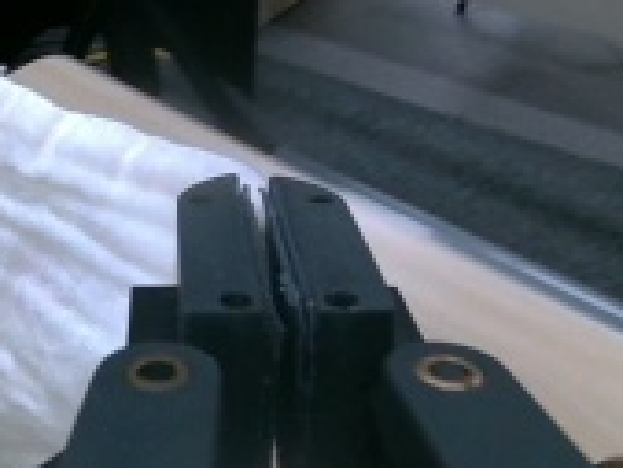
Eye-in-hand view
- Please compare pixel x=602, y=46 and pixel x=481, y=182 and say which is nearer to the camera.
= pixel x=481, y=182
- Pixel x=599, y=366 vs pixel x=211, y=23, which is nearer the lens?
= pixel x=599, y=366
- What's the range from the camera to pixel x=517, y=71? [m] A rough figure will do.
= 1.9
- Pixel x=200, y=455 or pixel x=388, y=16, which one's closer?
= pixel x=200, y=455
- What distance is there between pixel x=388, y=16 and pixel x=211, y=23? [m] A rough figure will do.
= 0.8
